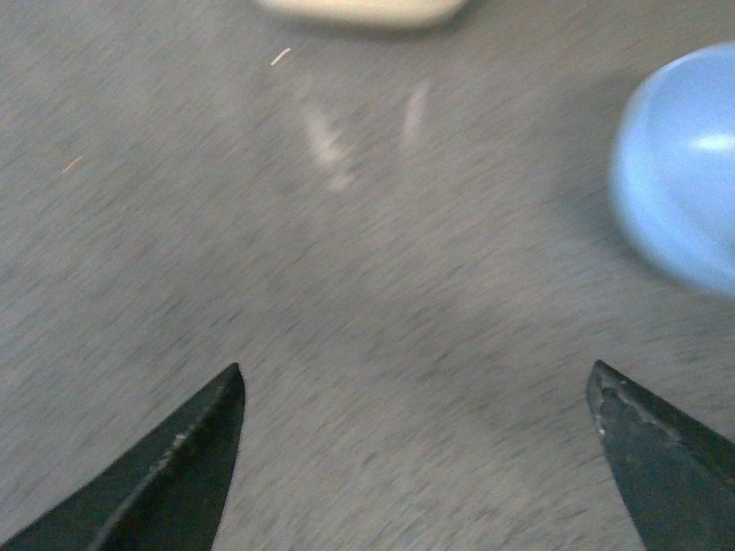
How far is the surface at [504, 76] from where the picture was taken? [cm] Answer in JSON.

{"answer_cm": 28.4}

Check whether the surface at [203, 534] lies at a greater depth than the surface at [105, 331]. Answer in JSON.

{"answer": false}

Which object lies further away from the lens, the surface at [616, 248] or the surface at [457, 116]? Answer in JSON.

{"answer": "surface at [457, 116]"}

Along the viewing direction, how far away is the surface at [285, 286]? [cm] Answer in JSON.

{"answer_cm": 23.9}

